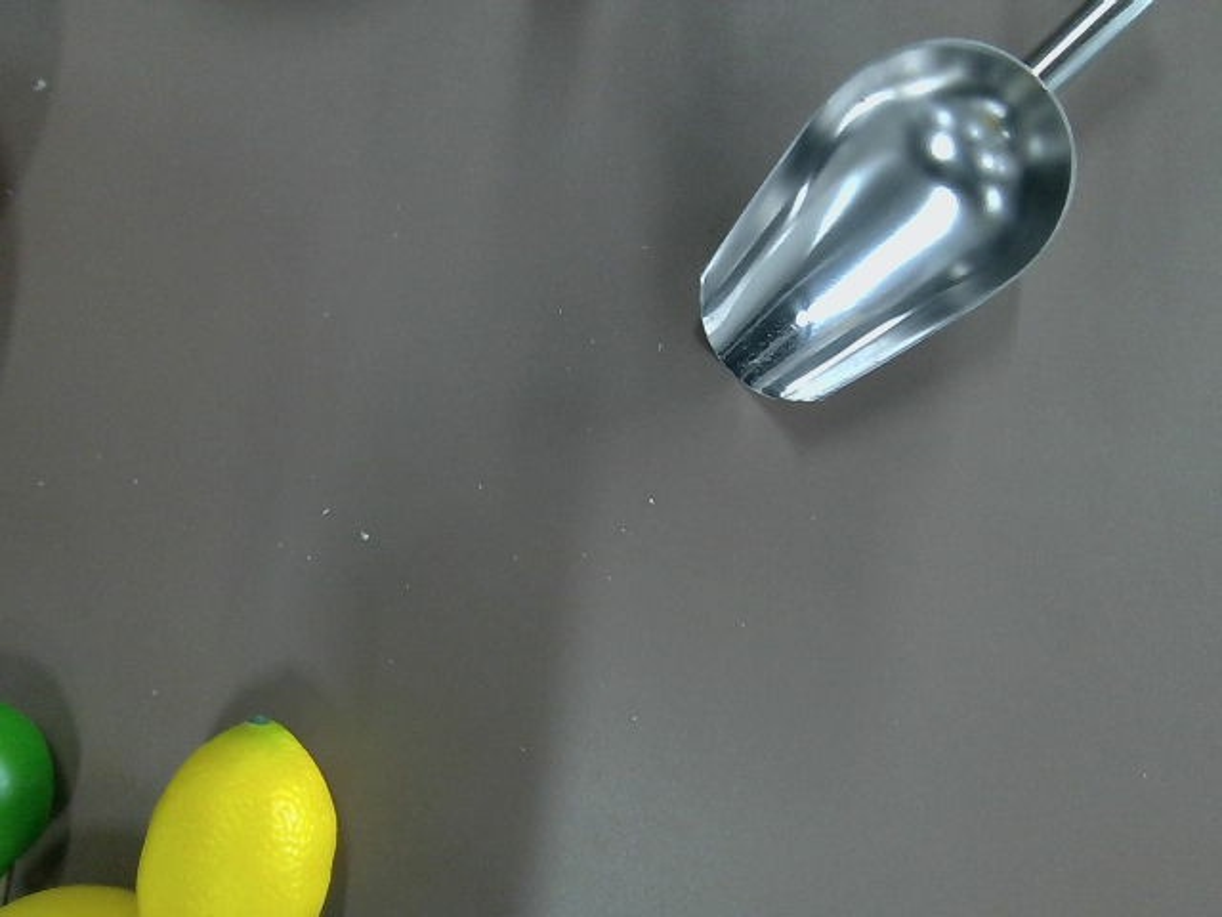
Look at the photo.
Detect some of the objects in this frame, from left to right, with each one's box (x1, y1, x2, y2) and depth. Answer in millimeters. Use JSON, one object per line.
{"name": "green lime", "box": [0, 703, 53, 875], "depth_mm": 340}
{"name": "yellow lemon", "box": [136, 716, 336, 917], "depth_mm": 303}
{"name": "metal scoop", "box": [701, 0, 1153, 401], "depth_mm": 337}

